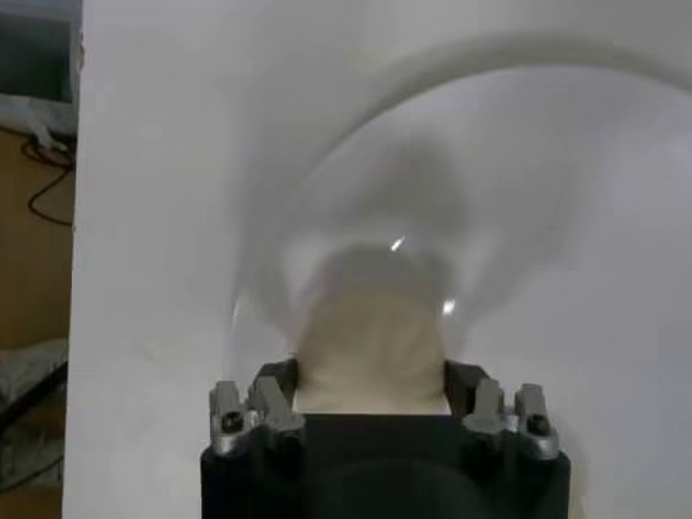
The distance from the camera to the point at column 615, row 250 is 24.2 centimeters.
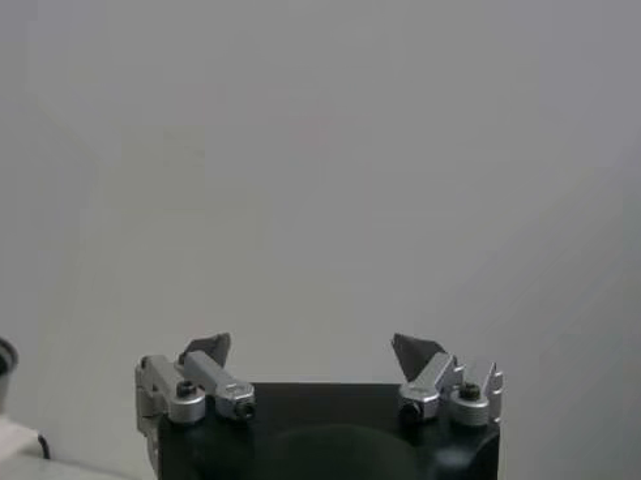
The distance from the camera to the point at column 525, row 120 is 52.9 centimeters.
